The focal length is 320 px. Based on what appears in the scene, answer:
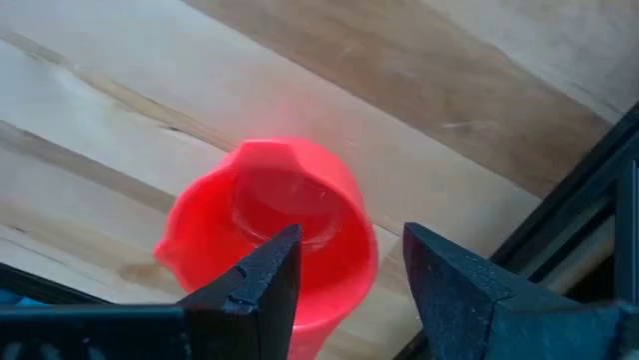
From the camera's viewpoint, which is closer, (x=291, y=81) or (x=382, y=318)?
(x=291, y=81)

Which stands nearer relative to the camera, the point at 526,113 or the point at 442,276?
the point at 442,276

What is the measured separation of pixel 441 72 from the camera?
0.14 meters

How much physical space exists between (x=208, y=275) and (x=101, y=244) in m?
0.10

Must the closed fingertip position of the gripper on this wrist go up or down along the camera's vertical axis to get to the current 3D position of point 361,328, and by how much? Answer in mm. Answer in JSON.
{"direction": "down", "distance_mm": 77}

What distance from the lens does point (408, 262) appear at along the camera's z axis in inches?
4.00

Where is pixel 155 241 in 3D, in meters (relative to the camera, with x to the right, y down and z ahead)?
(-0.096, 0.034, 0.182)

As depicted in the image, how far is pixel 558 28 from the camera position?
13.0 centimetres

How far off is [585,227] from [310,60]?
5.80 inches

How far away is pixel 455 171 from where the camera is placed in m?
0.16

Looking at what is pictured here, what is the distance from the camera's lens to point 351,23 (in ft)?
0.43

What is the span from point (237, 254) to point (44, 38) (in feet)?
0.41

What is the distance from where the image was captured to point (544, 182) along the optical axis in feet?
0.53

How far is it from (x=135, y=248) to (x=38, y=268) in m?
0.07

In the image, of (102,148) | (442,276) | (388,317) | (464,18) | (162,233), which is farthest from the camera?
(388,317)

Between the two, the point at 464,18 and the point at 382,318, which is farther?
the point at 382,318

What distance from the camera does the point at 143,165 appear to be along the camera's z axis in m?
0.16

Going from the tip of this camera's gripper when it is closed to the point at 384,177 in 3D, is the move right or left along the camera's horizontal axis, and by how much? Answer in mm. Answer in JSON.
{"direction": "right", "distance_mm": 19}

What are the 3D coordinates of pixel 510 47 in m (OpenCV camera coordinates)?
(0.076, -0.055, 0.133)

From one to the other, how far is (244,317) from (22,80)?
16.8cm

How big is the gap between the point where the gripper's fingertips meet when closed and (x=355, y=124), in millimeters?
60

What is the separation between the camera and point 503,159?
0.509 ft

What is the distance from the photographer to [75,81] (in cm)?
14.4

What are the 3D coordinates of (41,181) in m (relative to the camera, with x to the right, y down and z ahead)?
(-0.148, 0.000, 0.167)

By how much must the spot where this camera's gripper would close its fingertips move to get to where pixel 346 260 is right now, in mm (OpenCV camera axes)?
(-1, 18, 38)

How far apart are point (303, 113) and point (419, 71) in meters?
0.05

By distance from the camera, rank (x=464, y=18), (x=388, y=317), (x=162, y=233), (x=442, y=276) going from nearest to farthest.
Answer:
(x=442, y=276) → (x=464, y=18) → (x=162, y=233) → (x=388, y=317)
